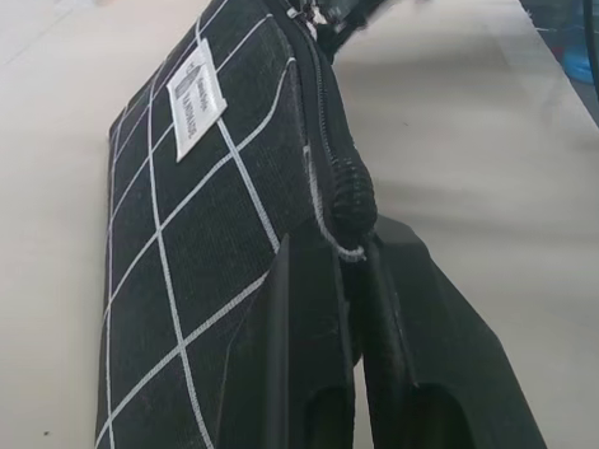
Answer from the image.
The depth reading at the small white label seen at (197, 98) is 0.186 metres.
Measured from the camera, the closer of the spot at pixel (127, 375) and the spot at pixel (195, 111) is the spot at pixel (127, 375).
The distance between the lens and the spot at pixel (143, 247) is 0.181 metres.
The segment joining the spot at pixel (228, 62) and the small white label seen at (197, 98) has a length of 0.020 metres.
